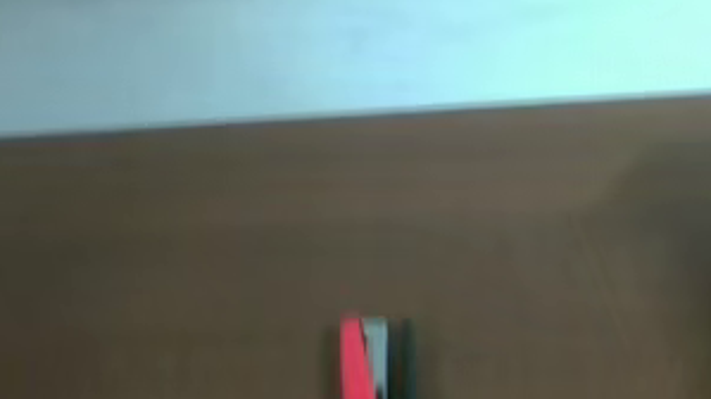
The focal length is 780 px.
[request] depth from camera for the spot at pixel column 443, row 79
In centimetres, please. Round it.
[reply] 64
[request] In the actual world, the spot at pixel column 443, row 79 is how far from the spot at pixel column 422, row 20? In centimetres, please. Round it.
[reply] 6
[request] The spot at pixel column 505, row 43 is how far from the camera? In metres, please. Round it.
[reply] 0.61
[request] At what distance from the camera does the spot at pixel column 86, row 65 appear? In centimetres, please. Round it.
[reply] 67
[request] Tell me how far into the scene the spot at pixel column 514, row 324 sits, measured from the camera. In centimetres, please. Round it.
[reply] 44
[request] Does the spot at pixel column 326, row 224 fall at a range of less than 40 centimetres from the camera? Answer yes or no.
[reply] no
